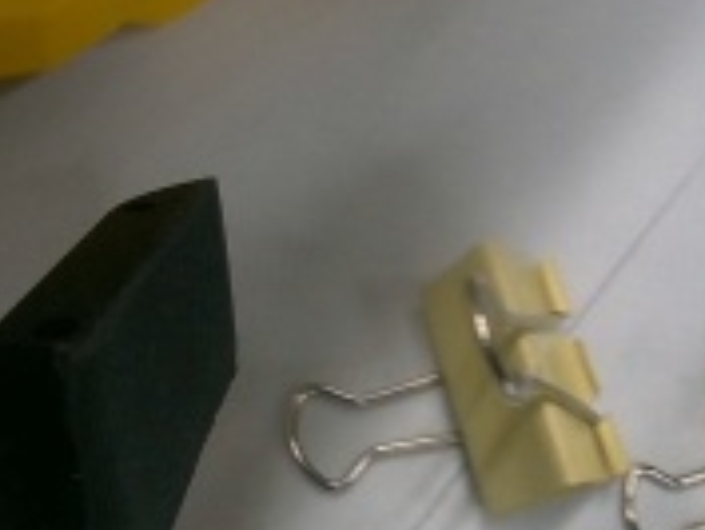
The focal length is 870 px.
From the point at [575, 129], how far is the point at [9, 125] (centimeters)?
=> 10.8
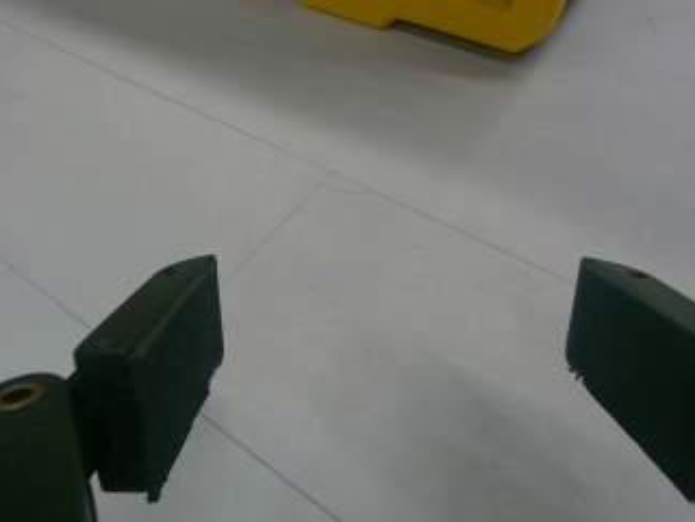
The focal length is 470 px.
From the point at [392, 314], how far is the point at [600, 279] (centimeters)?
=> 6.6
